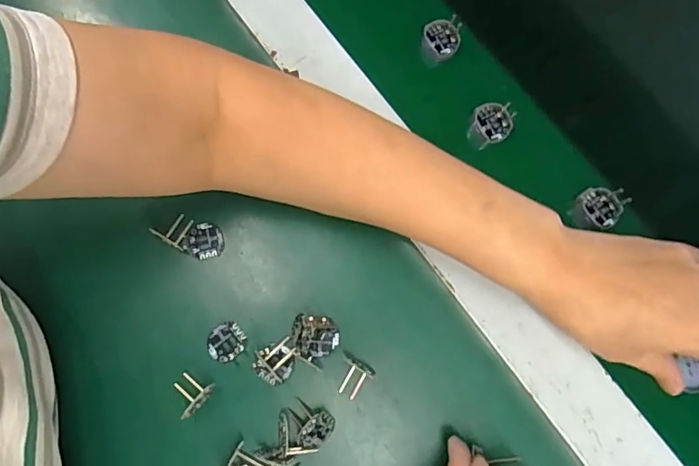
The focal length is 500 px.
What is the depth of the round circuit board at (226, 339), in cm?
31.9
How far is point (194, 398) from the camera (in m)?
0.296
